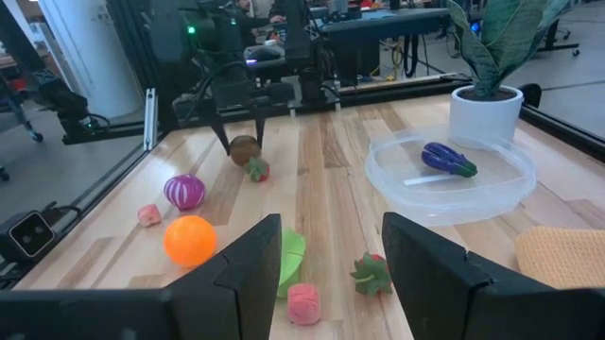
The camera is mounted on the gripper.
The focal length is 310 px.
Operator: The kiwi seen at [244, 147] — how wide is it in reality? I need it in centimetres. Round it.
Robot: approximately 5 centimetres
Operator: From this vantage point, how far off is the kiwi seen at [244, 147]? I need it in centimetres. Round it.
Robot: approximately 49 centimetres
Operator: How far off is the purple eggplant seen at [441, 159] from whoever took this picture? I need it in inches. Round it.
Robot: approximately 16 inches
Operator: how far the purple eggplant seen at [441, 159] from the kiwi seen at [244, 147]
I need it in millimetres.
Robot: approximately 292 millimetres
